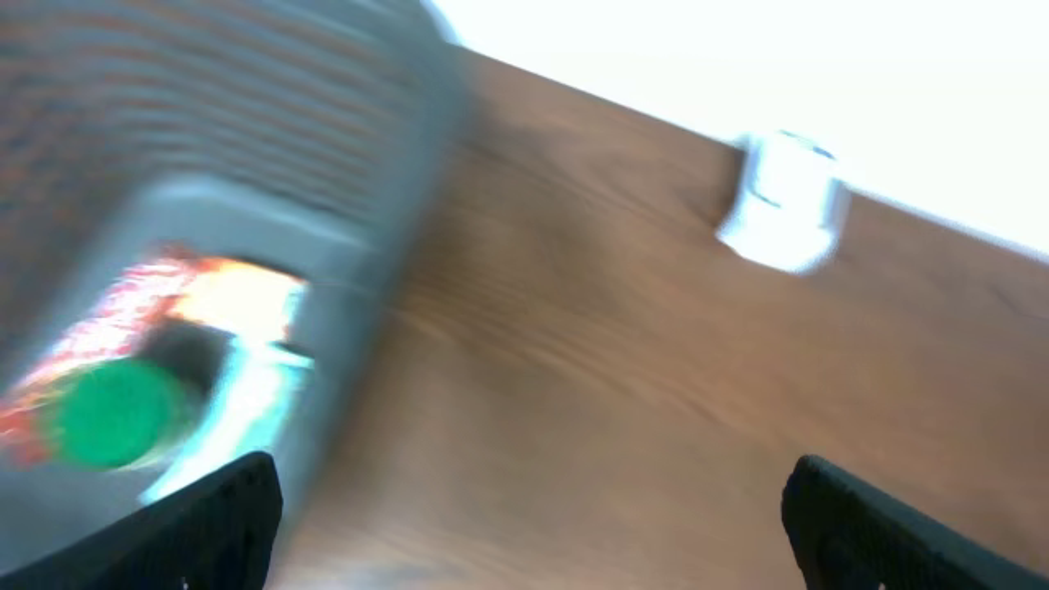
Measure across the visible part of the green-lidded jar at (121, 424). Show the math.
Physical size: about 6.5 cm
Opposite edges: (114, 361), (126, 465)
Size in the image = sqrt((126 - 114)^2 + (465 - 361)^2) = 105 px
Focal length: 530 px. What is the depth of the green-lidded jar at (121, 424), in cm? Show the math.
Depth = focal length * physical size / size in the image = 530 * 6.5 / 105 = 32.8 cm
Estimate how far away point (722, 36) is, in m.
0.529
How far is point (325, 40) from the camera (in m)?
0.328
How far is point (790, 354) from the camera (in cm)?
56.9
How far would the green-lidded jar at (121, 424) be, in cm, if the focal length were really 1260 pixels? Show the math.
Depth = focal length * physical size / size in the image = 1260 * 6.5 / 105 = 78.0 cm
